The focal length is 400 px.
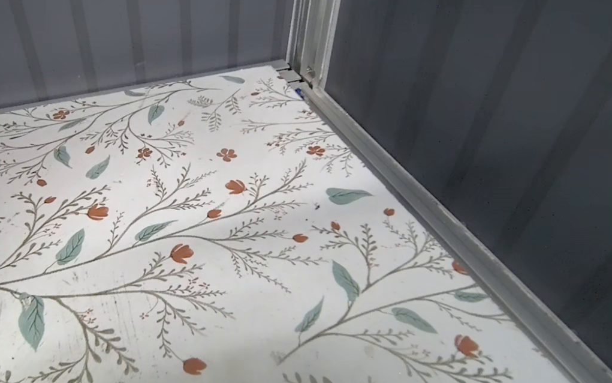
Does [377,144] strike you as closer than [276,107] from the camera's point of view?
No

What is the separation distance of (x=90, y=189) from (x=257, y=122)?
0.16 m

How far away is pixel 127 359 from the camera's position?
0.20 m

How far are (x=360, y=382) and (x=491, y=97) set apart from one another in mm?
215

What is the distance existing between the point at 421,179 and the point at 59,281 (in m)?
0.32

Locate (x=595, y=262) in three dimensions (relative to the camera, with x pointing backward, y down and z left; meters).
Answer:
(-0.297, 0.040, -0.161)

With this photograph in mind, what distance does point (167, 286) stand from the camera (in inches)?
9.19

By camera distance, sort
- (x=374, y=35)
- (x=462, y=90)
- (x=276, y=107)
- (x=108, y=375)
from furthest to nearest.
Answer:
(x=374, y=35), (x=276, y=107), (x=462, y=90), (x=108, y=375)

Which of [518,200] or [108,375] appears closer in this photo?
[108,375]

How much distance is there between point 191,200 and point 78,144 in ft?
0.41

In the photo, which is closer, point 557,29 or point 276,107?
point 557,29

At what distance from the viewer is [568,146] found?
0.30 meters

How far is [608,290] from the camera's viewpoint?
0.964 feet

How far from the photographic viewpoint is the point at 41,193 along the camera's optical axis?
0.27m

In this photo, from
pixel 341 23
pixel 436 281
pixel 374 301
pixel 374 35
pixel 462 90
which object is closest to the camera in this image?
pixel 374 301

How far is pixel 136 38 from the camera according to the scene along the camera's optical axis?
0.41 m

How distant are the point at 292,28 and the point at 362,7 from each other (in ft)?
0.31

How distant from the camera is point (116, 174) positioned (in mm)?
300

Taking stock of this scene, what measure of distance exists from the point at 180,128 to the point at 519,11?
25.0cm

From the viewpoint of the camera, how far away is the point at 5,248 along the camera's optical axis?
0.751ft

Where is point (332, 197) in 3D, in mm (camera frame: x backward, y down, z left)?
(-317, 5, -16)

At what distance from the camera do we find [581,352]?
10.51 inches

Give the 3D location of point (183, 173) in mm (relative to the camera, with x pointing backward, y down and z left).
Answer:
(-312, -14, 98)
